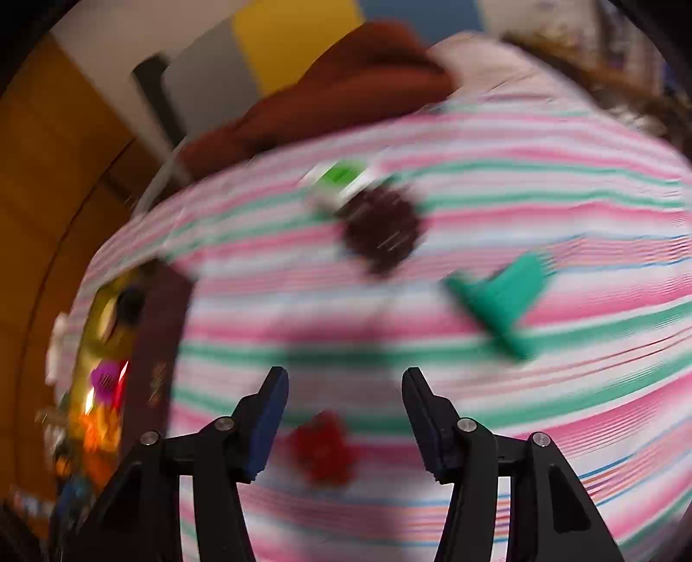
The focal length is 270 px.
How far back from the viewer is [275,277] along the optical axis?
0.742 feet

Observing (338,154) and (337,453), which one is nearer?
(337,453)

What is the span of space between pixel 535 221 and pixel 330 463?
23.8 cm

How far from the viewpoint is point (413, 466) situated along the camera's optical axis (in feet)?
0.431

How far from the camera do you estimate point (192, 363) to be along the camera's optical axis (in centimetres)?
21.3

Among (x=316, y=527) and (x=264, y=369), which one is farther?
(x=264, y=369)

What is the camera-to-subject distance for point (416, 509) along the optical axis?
11.7 cm

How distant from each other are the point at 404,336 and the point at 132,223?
2.625ft

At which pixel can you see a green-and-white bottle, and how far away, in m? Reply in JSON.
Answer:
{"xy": [342, 180], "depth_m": 0.200}

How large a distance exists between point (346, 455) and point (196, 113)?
1.078m

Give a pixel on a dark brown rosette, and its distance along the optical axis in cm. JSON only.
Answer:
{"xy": [383, 229], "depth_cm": 16.5}

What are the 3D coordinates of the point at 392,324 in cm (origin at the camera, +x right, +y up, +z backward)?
(3.3, -1.5, -17.7)

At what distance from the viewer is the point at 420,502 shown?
118mm

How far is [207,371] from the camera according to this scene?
0.672ft

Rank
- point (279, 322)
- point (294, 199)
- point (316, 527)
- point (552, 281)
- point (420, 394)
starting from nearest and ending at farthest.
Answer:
point (420, 394), point (316, 527), point (552, 281), point (279, 322), point (294, 199)

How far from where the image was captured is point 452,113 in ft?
0.844

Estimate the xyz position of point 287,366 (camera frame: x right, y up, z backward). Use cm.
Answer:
(-4.1, -4.8, -18.6)

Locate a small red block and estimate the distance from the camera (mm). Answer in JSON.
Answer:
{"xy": [322, 450], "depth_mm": 152}

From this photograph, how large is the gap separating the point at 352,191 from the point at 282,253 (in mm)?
87

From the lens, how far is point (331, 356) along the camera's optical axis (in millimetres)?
180
